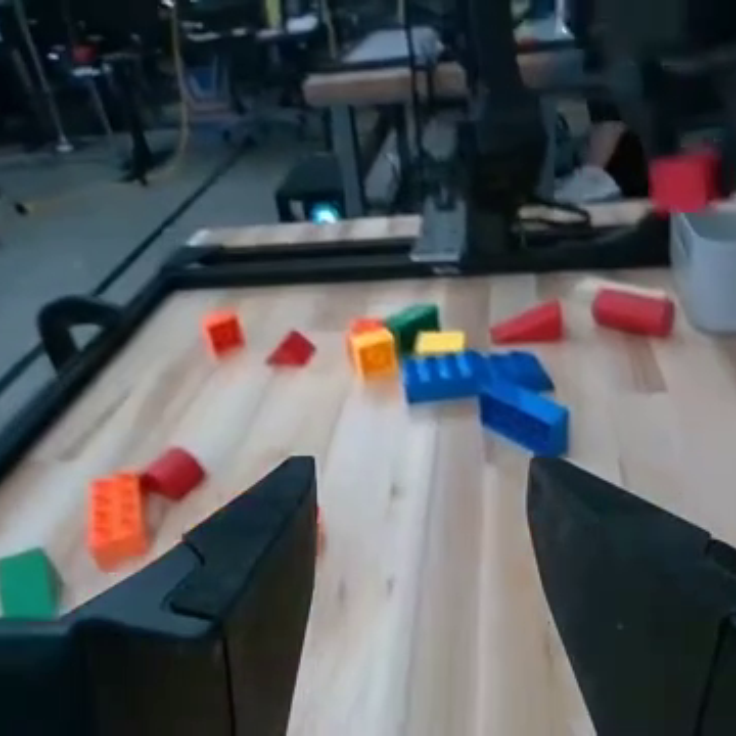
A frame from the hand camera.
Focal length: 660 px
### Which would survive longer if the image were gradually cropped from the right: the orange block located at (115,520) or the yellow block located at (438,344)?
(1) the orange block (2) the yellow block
1

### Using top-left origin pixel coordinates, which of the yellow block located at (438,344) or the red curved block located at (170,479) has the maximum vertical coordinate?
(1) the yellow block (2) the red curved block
2

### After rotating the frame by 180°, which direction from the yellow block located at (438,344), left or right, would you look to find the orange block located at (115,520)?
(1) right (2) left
1

